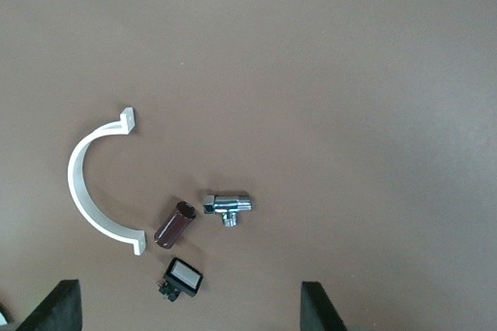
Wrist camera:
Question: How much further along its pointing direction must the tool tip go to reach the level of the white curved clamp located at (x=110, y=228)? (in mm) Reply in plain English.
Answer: Counting only the direction the gripper points, the white curved clamp located at (x=110, y=228) is ahead of the jaw tips by 340 millimeters.

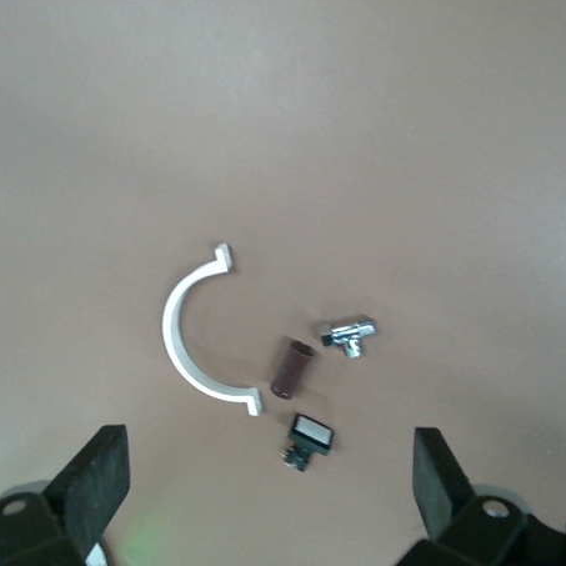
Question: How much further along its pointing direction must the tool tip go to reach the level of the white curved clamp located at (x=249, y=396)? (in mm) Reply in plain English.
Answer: Counting only the direction the gripper points, the white curved clamp located at (x=249, y=396) is ahead of the jaw tips by 382 millimeters.

